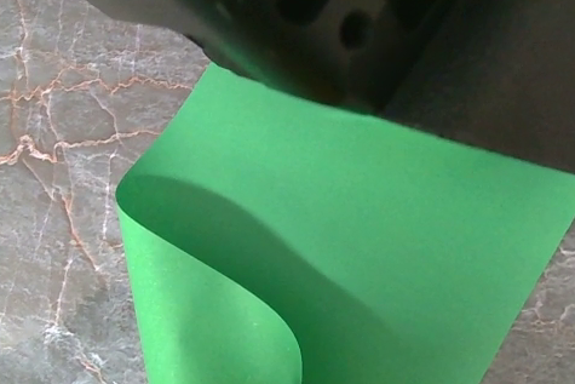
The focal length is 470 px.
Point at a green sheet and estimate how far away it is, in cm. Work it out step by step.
Pixel: (356, 257)
Opposite edges: (122, 232), (497, 346)
Size in pixels = √((497 − 122)² + (346 − 232)²) = 392 px
True size ≈ 9.1 cm
Distance = focal length × true size ÷ size in pixels = 470 × 9.1 ÷ 392 = 10.9 cm
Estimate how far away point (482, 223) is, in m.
0.105
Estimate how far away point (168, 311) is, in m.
0.110
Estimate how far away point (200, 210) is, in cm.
11.9
